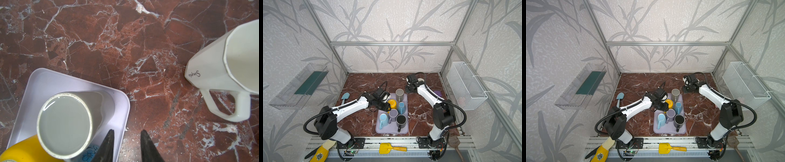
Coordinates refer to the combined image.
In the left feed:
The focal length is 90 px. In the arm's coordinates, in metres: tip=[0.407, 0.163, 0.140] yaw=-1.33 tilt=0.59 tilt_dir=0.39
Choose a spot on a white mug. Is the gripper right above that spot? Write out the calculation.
White mug: at (224, 70)
Going straight down, the gripper lands at: (130, 110)
Error right in the image ≈ 0.120 m
Error up in the image ≈ 0.064 m
Image right, in the arm's axes = (cos(yaw), sin(yaw)) = (cos(-1.33), sin(-1.33)) = (0.238, -0.971)
Image up, in the arm's axes = (-sin(yaw), cos(yaw)) = (0.971, 0.238)
Move = error right * image right + error up * image up = 0.120 * (0.238, -0.971) + 0.064 * (0.971, 0.238) = (0.091, -0.101) m
Goal = tip + move = (0.407, 0.163) + (0.091, -0.101) = (0.498, 0.062) m
Distance to move = sqrt(0.091^2 + (-0.101)^2) = 0.136 m
Lined up (within 0.02 m)? 0.136 >= 0.02, so no
